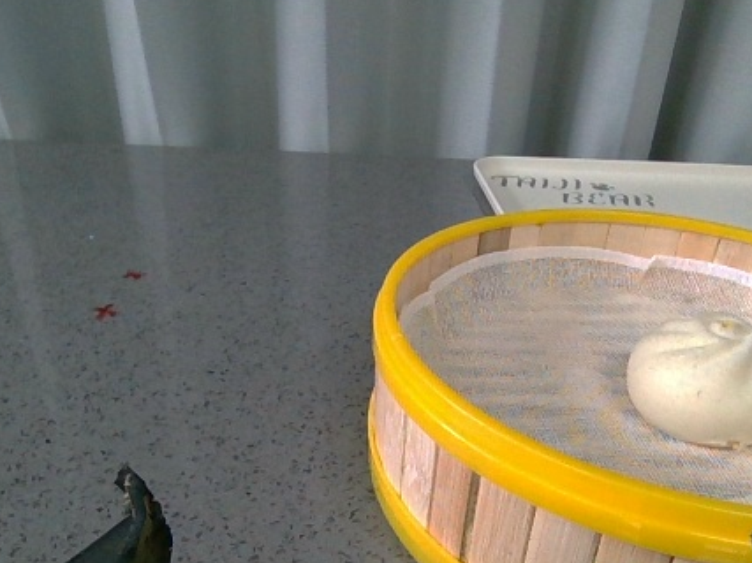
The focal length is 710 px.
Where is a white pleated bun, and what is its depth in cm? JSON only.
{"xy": [712, 382], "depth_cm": 24.1}
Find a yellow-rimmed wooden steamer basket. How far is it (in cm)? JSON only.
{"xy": [571, 548], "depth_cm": 18.5}
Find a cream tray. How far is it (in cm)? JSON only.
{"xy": [747, 187], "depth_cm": 65.0}
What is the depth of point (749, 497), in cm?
23.0
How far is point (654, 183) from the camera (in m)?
0.644
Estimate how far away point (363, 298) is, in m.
0.408
